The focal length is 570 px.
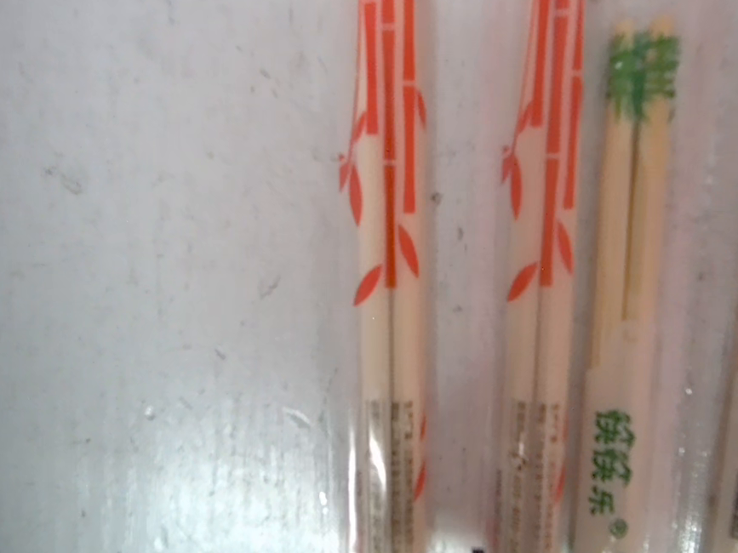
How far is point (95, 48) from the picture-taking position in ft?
0.35

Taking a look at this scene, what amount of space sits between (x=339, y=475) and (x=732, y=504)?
0.242 feet

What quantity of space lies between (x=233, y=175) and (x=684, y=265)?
8.3 cm

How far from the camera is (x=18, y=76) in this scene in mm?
110

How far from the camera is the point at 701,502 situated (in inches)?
4.06

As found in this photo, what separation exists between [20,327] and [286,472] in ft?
0.19

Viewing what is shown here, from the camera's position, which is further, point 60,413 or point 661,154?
point 60,413

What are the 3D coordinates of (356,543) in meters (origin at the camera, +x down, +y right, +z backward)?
(0.049, -0.002, -0.115)

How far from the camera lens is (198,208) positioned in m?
0.11

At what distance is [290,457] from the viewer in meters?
0.12

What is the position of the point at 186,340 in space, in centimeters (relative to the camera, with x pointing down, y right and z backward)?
(1.1, -3.4, -11.3)

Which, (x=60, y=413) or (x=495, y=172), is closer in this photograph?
(x=495, y=172)

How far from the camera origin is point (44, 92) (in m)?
0.11

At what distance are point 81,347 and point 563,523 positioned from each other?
97 millimetres

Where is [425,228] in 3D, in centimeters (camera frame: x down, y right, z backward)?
(-0.8, 1.1, -10.2)

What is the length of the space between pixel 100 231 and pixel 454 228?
0.07 metres

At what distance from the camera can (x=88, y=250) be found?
113 mm

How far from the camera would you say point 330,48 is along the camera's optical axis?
0.10 meters

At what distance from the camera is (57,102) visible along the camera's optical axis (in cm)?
11.0

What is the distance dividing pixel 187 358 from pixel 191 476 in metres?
0.02
